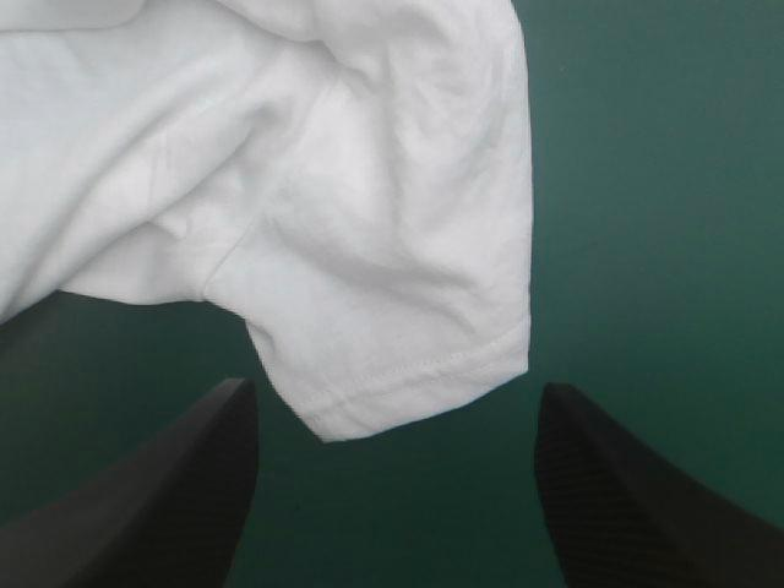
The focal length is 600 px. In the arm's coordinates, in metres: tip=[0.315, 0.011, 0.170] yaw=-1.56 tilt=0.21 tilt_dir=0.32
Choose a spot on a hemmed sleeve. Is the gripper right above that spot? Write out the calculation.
Hemmed sleeve: at (404, 271)
Where the gripper would land: (410, 319)
Error right in the image ≈ -0.002 m
Error up in the image ≈ 0.017 m
Image right, in the arm's axes = (cos(yaw), sin(yaw)) = (cos(-1.56), sin(-1.56)) = (0.011, -1.000)
Image up, in the arm's axes = (-sin(yaw), cos(yaw)) = (1.000, 0.011)
Move = error right × image right + error up × image up = -0.002 × (0.011, -1.000) + 0.017 × (1.000, 0.011) = (0.017, 0.002) m
New position = tip + move = (0.315, 0.011) + (0.017, 0.002) = (0.332, 0.013) m
Distance to move = √(0.017² + 0.002²) = 0.017 m
Lined up (within 0.02 m)? 0.017 < 0.02, so yes
